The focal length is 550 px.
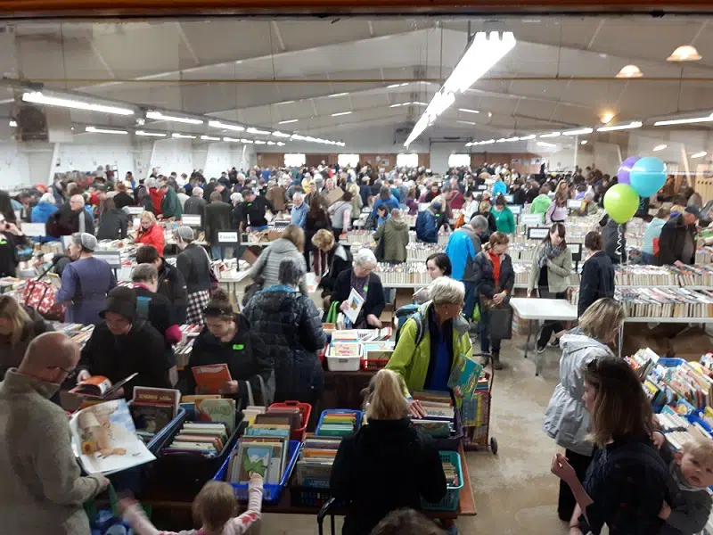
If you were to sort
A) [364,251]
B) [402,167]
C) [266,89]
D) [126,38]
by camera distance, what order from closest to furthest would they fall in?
1. [126,38]
2. [364,251]
3. [266,89]
4. [402,167]

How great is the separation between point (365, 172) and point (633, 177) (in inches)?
430

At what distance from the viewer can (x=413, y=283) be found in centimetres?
729

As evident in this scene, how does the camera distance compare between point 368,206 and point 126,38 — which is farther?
point 368,206

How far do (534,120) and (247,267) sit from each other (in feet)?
16.7

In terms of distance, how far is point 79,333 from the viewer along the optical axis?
9.85 feet

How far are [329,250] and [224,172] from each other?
83.5 inches

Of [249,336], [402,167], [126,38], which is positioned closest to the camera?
[126,38]

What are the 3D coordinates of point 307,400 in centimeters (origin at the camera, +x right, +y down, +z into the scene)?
(-37, 100, 413)

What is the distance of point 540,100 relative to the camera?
7.93 m

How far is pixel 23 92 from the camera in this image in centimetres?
248

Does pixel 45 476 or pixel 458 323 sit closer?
pixel 45 476

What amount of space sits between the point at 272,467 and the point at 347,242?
6.54 meters

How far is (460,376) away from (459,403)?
1.04 feet

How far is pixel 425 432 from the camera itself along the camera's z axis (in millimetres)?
2939

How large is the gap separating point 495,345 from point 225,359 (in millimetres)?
3925

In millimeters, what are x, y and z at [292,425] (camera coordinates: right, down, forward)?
(-380, 943, 3273)

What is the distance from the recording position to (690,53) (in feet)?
9.70

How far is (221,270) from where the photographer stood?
254 inches

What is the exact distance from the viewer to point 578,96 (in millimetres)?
6824

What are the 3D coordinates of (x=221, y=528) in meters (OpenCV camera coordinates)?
(-0.61, 1.19, 2.50)

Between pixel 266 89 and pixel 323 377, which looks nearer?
pixel 323 377

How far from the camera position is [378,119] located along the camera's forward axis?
1112cm
